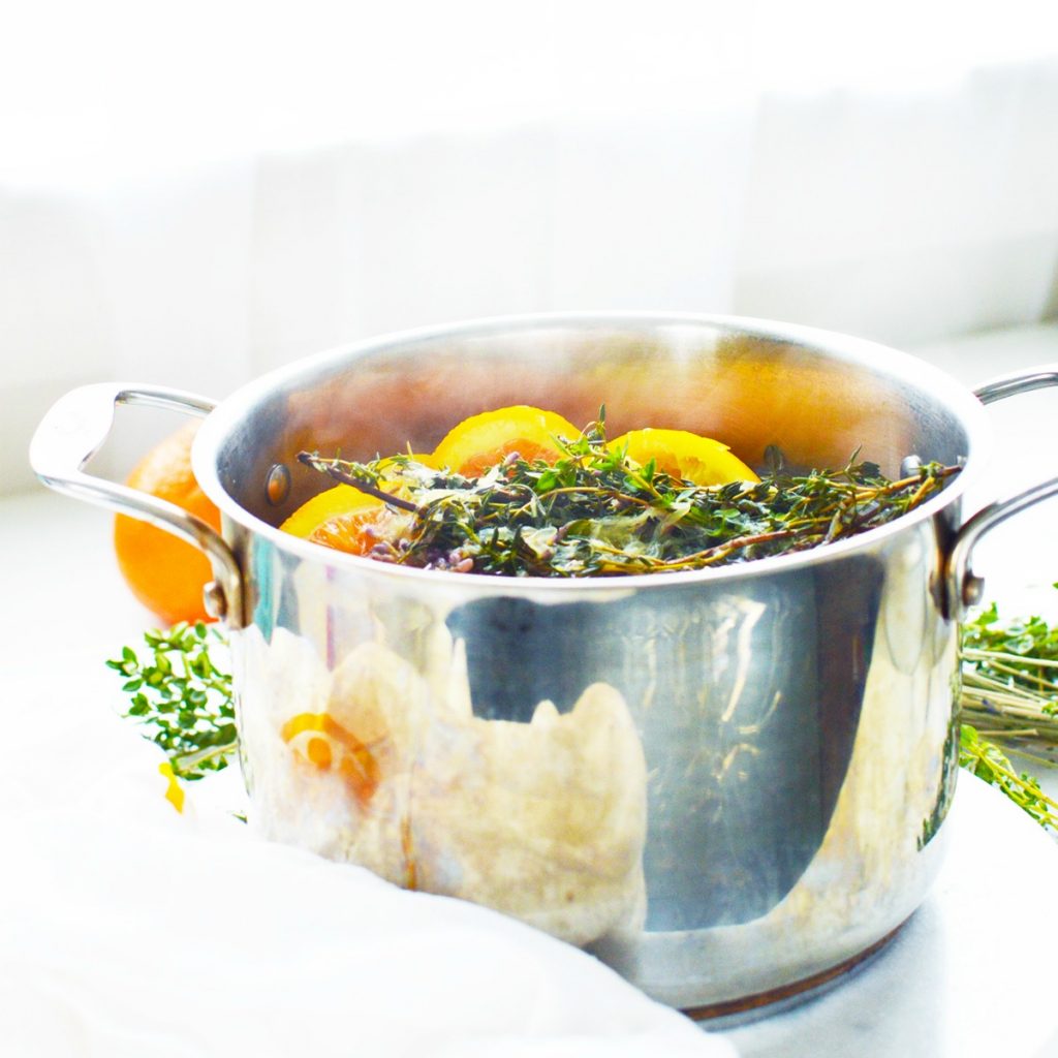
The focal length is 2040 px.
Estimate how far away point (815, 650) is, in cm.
49.3
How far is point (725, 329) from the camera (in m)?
0.662
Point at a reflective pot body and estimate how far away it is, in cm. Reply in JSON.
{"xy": [613, 687], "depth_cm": 48.2}
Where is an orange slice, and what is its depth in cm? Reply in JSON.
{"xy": [502, 439], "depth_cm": 64.3}
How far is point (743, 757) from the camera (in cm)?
49.5
